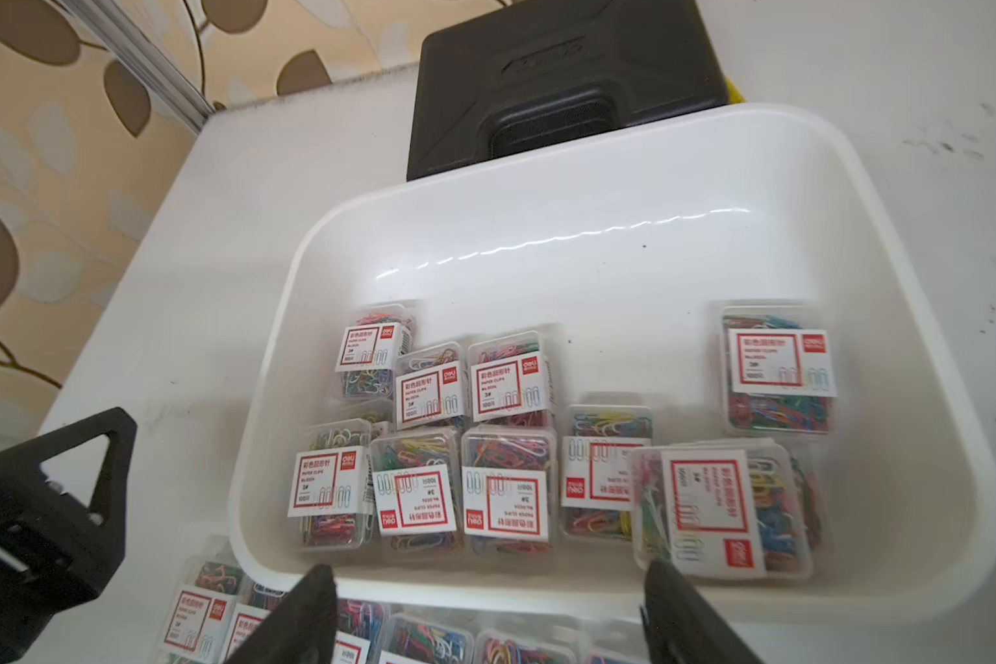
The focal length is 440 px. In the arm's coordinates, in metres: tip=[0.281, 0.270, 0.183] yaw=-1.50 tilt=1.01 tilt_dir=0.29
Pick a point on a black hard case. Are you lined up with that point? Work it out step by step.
Black hard case: at (561, 61)
Where the gripper would land if lowered vertically: (568, 599)
Offset right in the image: about 0.024 m
Offset up in the image: about 0.344 m
Image right, in the arm's axes = (cos(yaw), sin(yaw)) = (cos(-1.50), sin(-1.50)) = (0.071, -0.997)
Image up, in the arm's axes = (-sin(yaw), cos(yaw)) = (0.997, 0.071)
Move = offset right * image right + offset up * image up = 0.024 * (0.071, -0.997) + 0.344 * (0.997, 0.071) = (0.345, 0.000) m
Target = tip + move = (0.281, 0.270) + (0.345, 0.000) = (0.626, 0.270) m
Length of the move = sqrt(0.345^2 + 0.000^2) = 0.345 m
Lined up (within 0.02 m)? 0.345 >= 0.02, so no
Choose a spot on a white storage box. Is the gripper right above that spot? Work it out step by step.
White storage box: at (593, 251)
Where the gripper would land if lowered vertically: (568, 599)
Offset right in the image: about 0.027 m
Offset up in the image: about 0.214 m
Image right, in the arm's axes = (cos(yaw), sin(yaw)) = (cos(-1.50), sin(-1.50)) = (0.071, -0.997)
Image up, in the arm's axes = (-sin(yaw), cos(yaw)) = (0.997, 0.071)
Move = offset right * image right + offset up * image up = 0.027 * (0.071, -0.997) + 0.214 * (0.997, 0.071) = (0.215, -0.012) m
Target = tip + move = (0.281, 0.270) + (0.215, -0.012) = (0.496, 0.258) m
Length of the move = sqrt(0.215^2 + (-0.012)^2) = 0.215 m
Lined up (within 0.02 m)? 0.215 >= 0.02, so no
